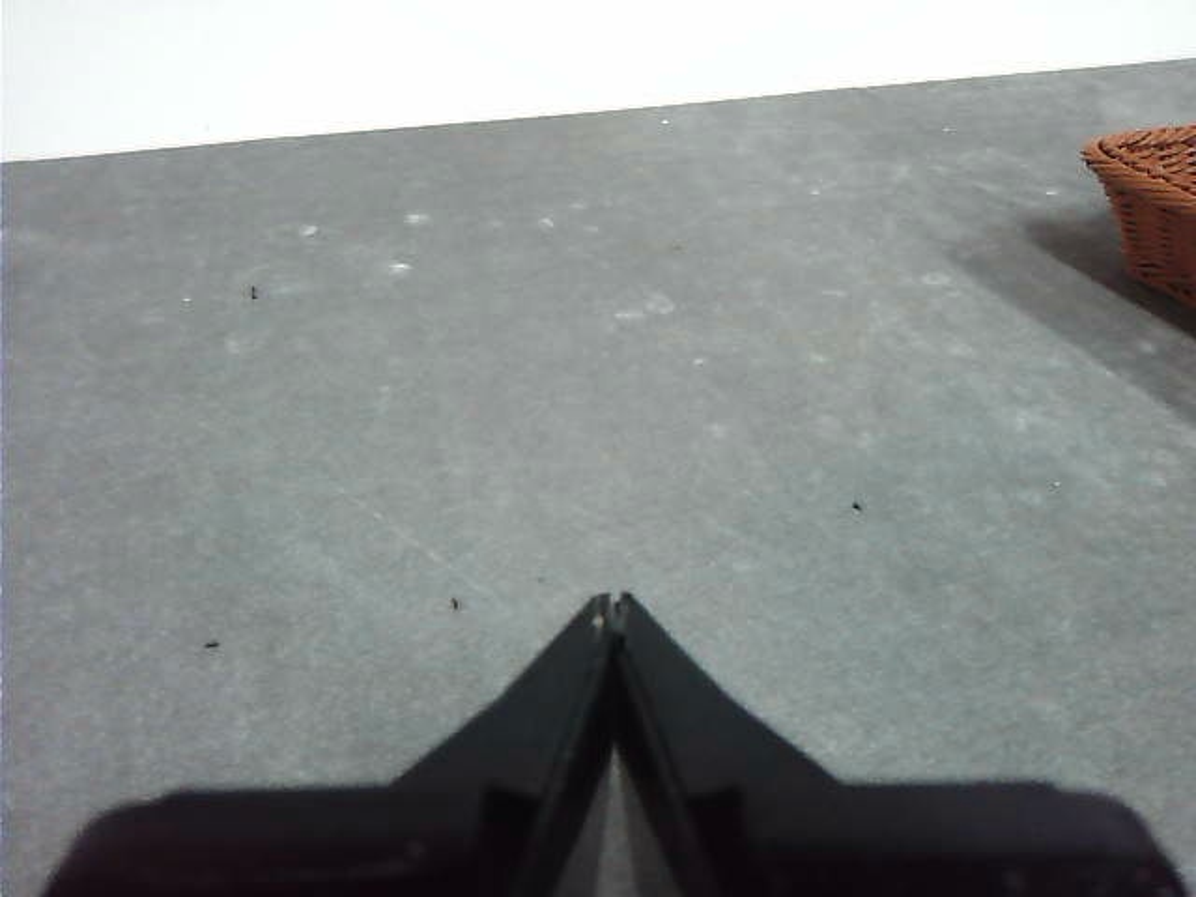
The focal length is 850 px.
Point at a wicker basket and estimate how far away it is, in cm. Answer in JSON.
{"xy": [1144, 169], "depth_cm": 43.8}
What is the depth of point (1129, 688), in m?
0.25
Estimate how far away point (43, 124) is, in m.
0.62
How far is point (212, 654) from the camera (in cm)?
25.7
